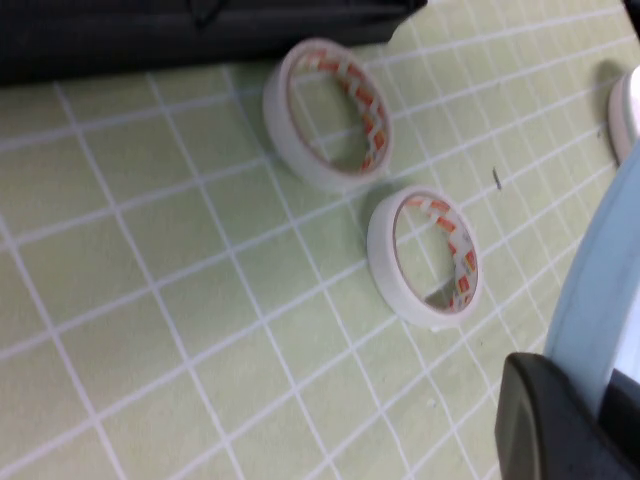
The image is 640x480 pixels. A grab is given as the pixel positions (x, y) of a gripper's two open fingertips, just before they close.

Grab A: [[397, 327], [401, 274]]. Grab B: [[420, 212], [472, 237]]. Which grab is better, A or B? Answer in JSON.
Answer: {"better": "A", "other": "finger_hits_object"}

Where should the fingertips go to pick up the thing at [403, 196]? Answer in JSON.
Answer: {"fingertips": [[434, 291], [452, 341]]}

